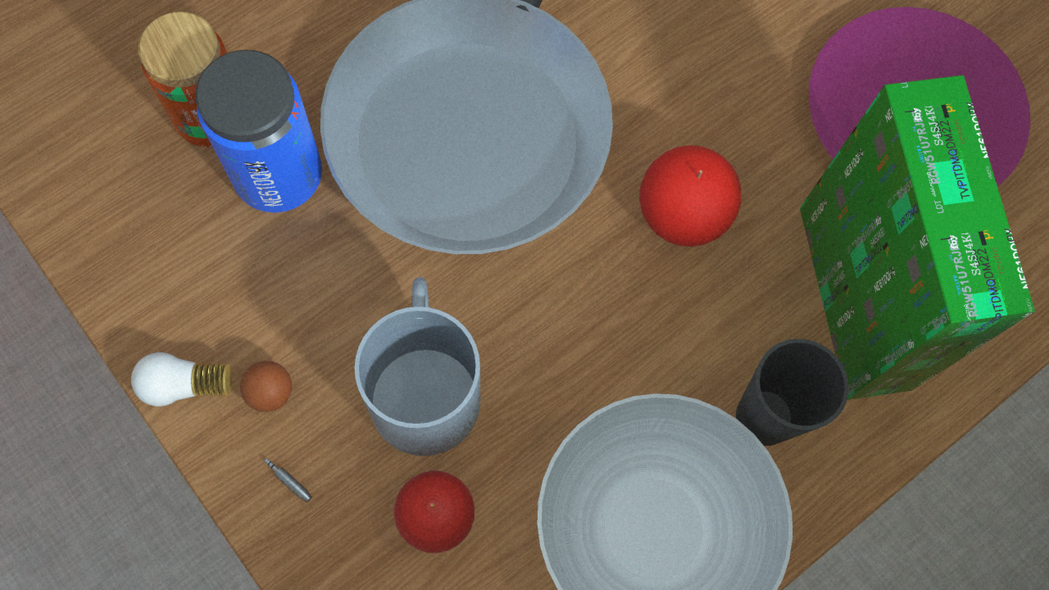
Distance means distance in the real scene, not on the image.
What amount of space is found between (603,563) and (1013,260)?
365mm

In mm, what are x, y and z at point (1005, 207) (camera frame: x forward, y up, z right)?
(972, 75, 412)

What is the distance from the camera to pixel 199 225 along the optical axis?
942 millimetres

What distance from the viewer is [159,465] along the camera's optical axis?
1.613m

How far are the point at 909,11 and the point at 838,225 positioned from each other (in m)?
0.256

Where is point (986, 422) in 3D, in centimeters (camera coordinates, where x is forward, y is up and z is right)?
(167.4, -18.8, 68.1)

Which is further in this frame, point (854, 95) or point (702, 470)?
point (854, 95)

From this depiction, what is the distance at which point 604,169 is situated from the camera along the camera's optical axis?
971 millimetres

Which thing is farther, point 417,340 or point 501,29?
point 501,29

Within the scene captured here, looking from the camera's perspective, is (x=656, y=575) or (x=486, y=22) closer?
(x=656, y=575)

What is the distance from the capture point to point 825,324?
0.934 meters

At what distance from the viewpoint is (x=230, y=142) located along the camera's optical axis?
0.826 m

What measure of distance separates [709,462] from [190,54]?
0.503m

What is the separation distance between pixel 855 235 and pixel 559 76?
11.58 inches

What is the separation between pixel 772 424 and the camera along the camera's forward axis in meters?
0.810

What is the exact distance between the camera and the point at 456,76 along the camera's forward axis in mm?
989

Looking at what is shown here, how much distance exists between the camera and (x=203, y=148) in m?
0.964
